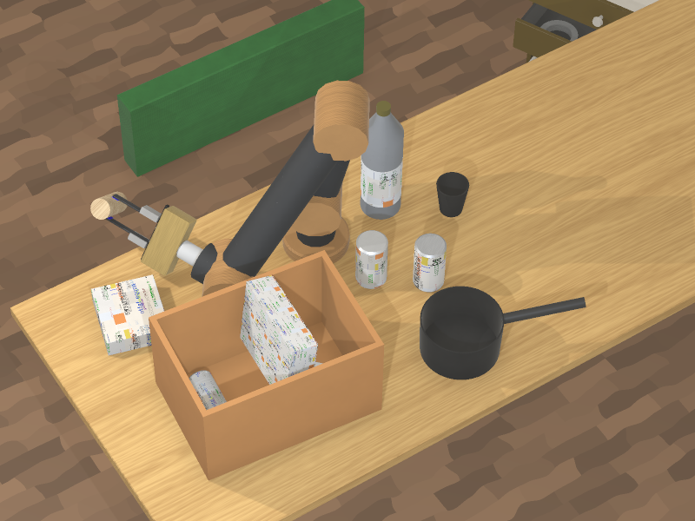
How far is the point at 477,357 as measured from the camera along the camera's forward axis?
13.312 feet

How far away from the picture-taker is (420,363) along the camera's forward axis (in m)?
4.14

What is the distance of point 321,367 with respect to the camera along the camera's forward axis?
3859 millimetres

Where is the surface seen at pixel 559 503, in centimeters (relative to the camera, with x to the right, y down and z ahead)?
(51.5, 58.8, 491.7)

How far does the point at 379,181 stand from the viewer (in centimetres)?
427.9

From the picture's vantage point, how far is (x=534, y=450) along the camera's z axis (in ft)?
16.44

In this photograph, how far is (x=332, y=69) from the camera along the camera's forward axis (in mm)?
5712

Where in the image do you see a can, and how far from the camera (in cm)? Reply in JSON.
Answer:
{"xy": [371, 259], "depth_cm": 417.3}

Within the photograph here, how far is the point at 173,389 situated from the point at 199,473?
17.3 centimetres

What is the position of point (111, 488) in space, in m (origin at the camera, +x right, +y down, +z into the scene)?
(-0.573, 0.554, 4.933)

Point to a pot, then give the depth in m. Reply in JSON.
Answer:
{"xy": [471, 330], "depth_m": 4.186}

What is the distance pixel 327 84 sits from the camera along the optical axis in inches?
158.75

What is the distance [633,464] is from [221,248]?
136.2 centimetres

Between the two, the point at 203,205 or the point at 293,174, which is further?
the point at 203,205

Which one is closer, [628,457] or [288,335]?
[288,335]

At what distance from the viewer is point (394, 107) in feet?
18.79

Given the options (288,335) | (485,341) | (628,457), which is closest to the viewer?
(288,335)

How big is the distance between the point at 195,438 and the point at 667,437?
1.56 metres

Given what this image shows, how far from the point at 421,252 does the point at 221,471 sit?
62.0 centimetres
